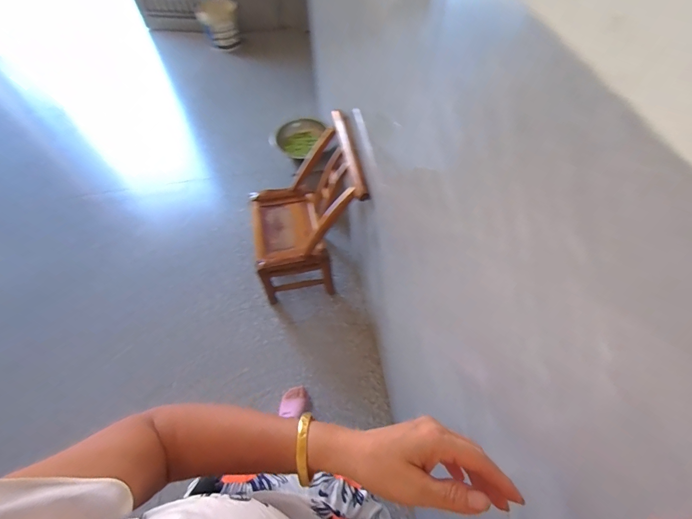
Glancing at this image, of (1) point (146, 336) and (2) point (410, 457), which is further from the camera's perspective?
(1) point (146, 336)

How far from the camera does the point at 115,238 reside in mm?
1641

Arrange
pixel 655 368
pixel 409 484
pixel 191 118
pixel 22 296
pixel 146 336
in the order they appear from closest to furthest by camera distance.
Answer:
pixel 655 368 → pixel 409 484 → pixel 146 336 → pixel 22 296 → pixel 191 118

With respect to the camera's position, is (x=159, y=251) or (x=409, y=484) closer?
(x=409, y=484)

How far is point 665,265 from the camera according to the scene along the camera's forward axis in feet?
0.597

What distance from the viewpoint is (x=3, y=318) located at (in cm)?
149.5

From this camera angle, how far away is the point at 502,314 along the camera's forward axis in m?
0.360

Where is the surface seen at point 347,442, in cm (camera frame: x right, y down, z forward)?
(0.1, 15.6, 28.3)

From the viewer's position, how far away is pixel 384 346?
1.284m

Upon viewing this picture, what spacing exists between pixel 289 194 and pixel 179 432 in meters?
1.062

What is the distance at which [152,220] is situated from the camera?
1662 mm

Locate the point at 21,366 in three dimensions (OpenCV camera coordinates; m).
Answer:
(-1.499, 0.497, 1.536)

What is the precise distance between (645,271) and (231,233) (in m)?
1.533

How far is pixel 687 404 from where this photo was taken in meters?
0.174

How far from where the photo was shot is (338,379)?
4.041 ft

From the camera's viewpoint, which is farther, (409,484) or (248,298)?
(248,298)

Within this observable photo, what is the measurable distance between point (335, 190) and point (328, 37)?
1.141m

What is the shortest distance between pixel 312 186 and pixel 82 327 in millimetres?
1337

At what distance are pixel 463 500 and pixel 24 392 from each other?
203.9 centimetres

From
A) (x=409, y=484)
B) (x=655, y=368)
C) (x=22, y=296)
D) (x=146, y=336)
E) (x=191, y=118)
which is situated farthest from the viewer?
(x=191, y=118)

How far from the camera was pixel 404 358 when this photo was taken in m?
1.241

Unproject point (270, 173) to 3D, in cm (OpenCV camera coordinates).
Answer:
(-40.5, -45.6, 176.9)

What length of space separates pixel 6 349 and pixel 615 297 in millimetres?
2162
